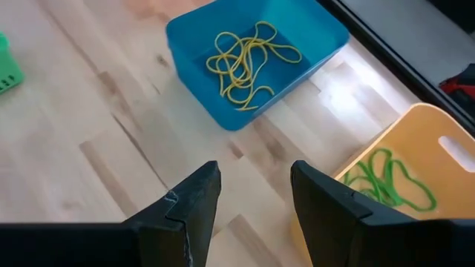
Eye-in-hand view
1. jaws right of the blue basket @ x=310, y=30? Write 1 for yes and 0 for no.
0
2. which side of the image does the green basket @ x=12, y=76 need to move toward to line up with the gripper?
Right
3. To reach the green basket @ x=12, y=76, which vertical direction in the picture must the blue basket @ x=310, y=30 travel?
Down
